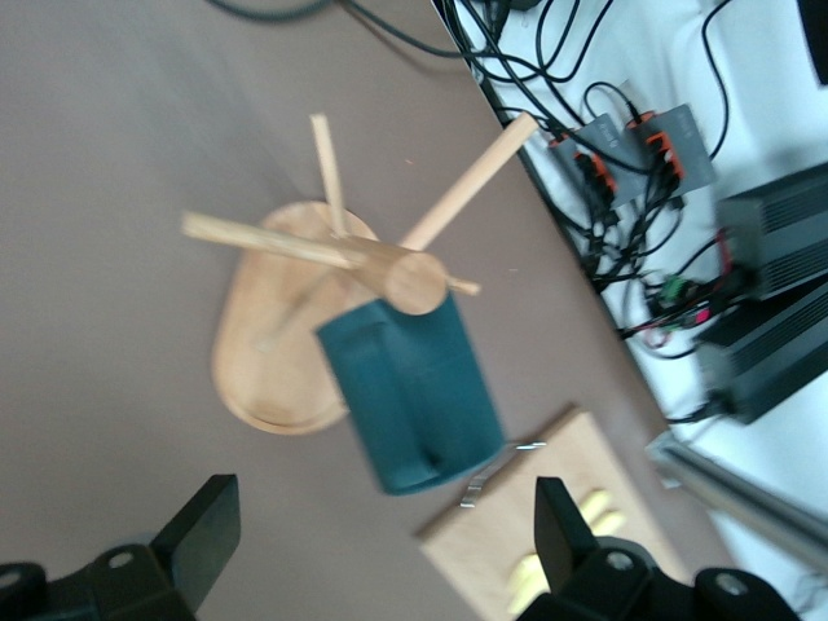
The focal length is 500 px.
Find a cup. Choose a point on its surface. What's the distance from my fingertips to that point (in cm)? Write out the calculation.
Where the fingertips would meet: at (386, 505), depth ≈ 16.4 cm
Cup: at (410, 388), depth ≈ 23.5 cm
Ahead = object depth - fingertip depth = 23.5 - 16.4 = 7.1 cm
Right of the fingertips ≈ 0.7 cm
Down from the fingertips ≈ -2.8 cm
Straight-line distance = sqrt(ahead^2 + right^2 + down^2) = sqrt(7.1^2 + 0.7^2 + (-2.8)^2) = 7.7 cm
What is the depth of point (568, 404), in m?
0.583
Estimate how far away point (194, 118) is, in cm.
40.8
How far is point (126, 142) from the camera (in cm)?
39.6
